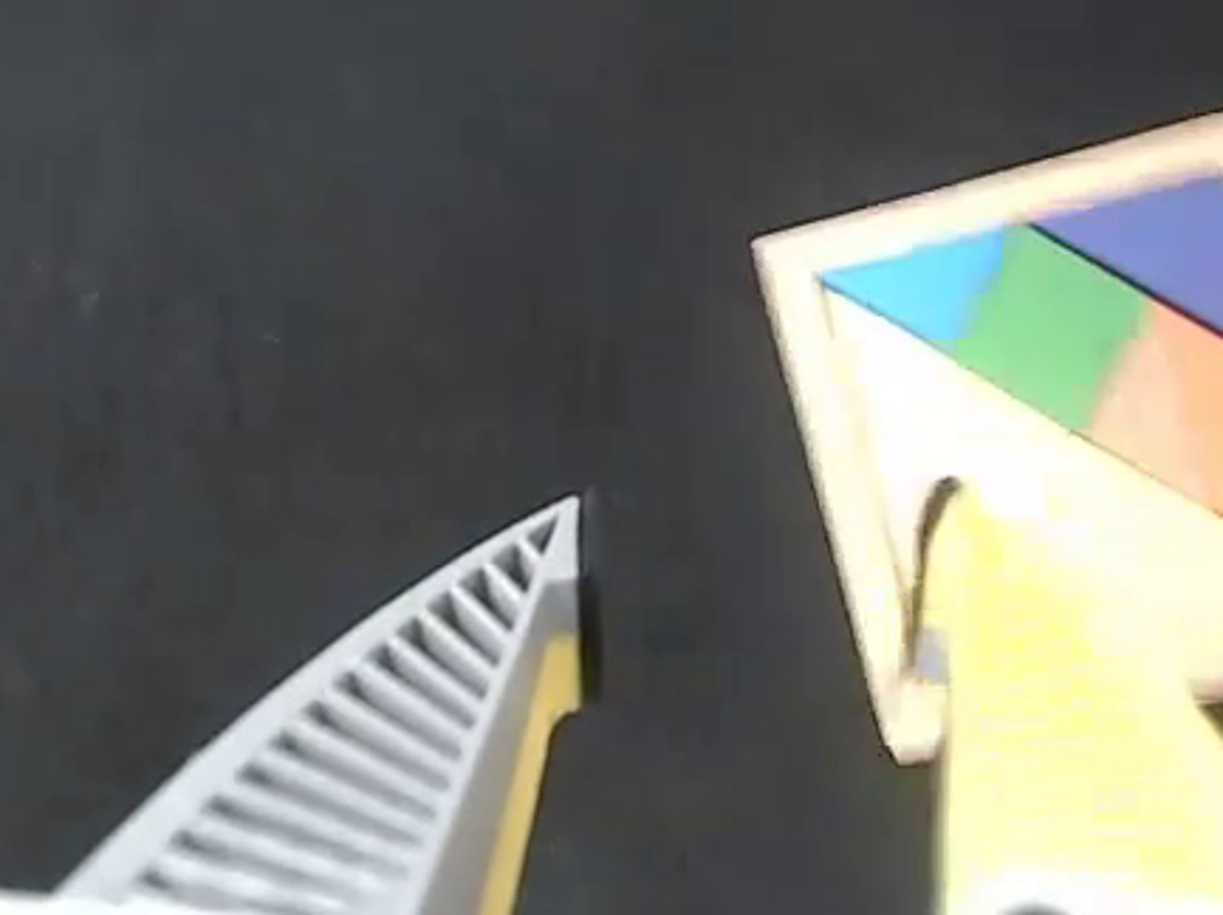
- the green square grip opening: 1.3 inches.
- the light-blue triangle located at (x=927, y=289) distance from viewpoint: 11.9 inches.
